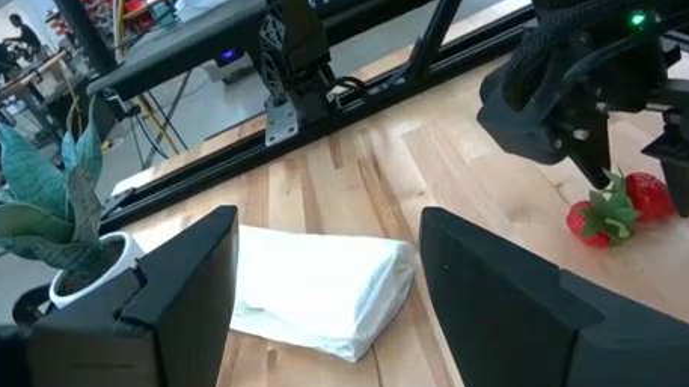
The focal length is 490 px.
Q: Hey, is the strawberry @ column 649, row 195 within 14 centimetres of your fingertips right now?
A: no
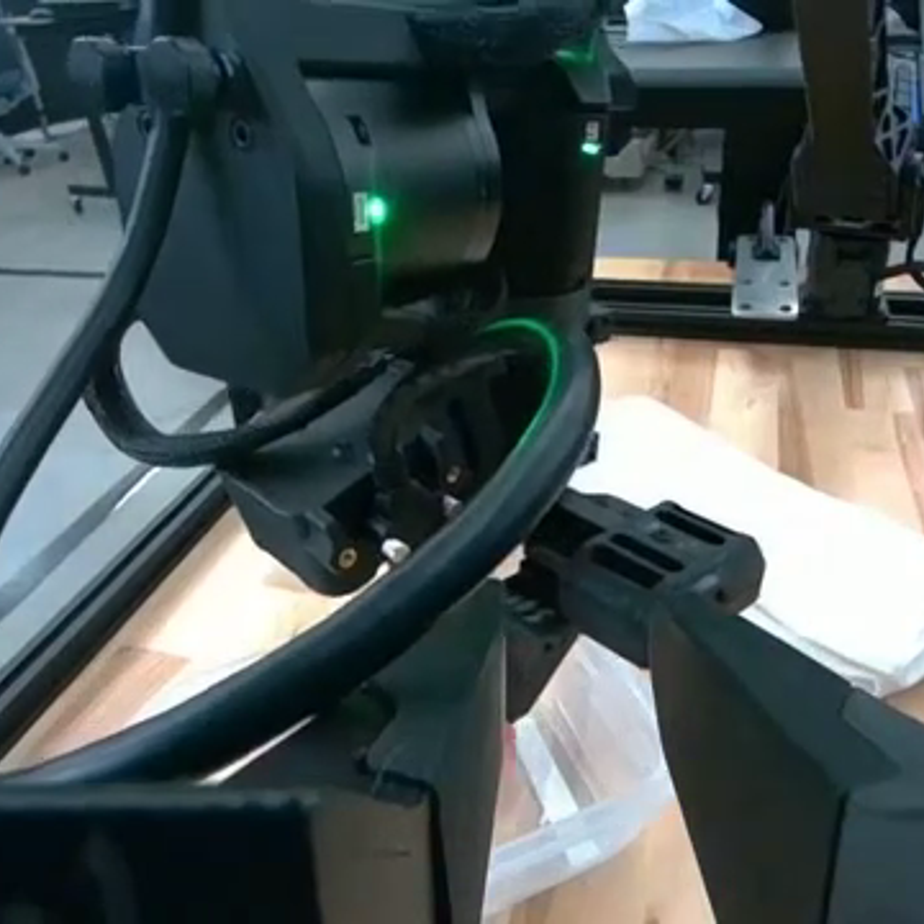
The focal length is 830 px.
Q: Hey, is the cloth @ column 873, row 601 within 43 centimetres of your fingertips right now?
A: yes
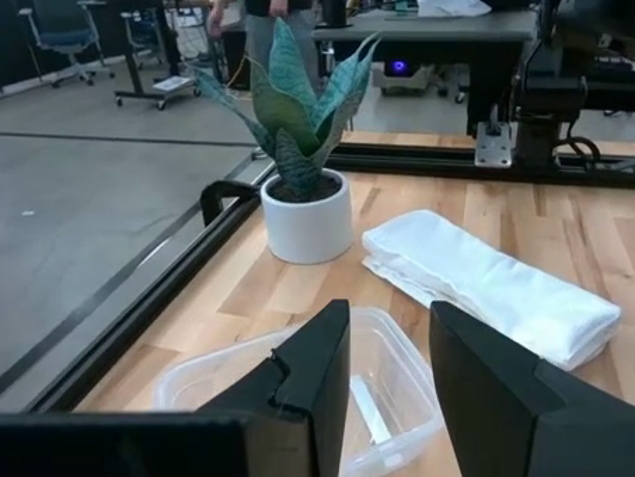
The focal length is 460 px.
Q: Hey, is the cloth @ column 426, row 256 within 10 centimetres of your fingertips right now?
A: no
